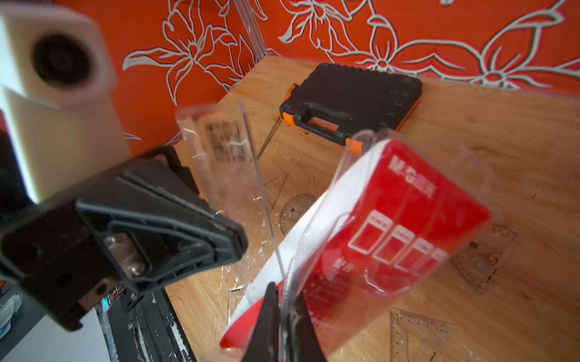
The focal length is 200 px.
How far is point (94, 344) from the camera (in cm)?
41.5
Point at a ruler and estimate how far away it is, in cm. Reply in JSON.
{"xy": [421, 335], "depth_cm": 26.0}
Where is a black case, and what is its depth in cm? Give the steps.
Position in the image: (359, 98)
Edge pixels: (289, 97), (407, 115)
Size in pixels = √((407 - 289)² + (115 - 97)²) = 119 px
Actual size ≈ 26.9 cm
Depth = focal length × actual size / size in pixels = 200 × 26.9 / 119 = 45.2 cm
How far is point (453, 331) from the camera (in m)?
0.253
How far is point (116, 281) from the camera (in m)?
0.128
